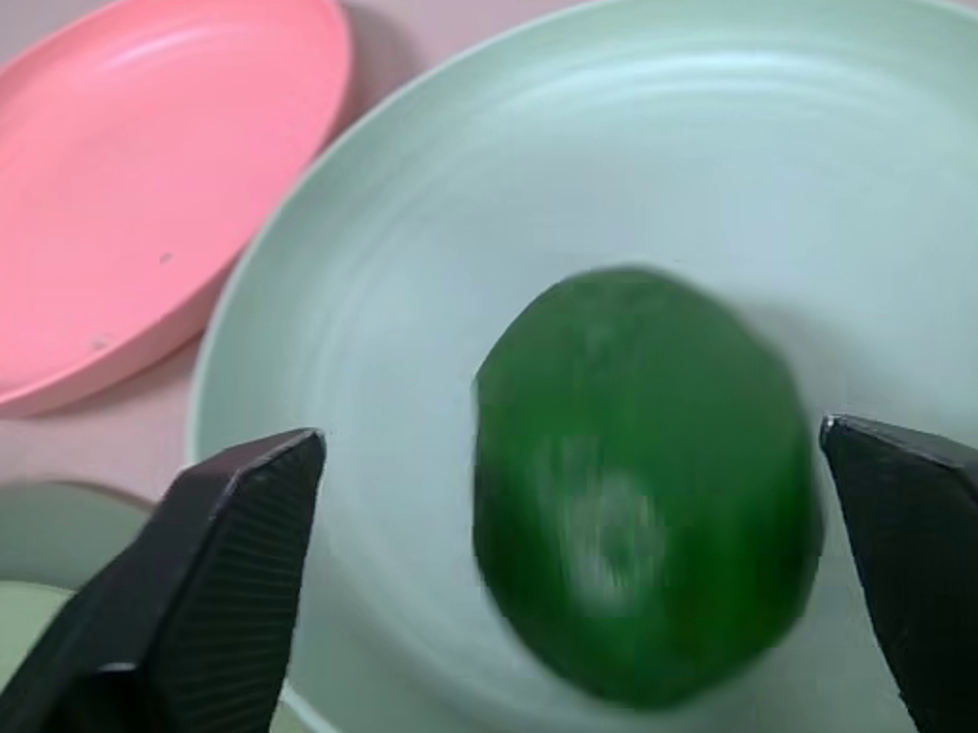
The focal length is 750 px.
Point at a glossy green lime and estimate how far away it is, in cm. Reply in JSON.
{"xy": [646, 481], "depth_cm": 9.7}
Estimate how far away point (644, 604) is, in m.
0.094
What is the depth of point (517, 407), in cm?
11.2
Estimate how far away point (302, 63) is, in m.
0.264
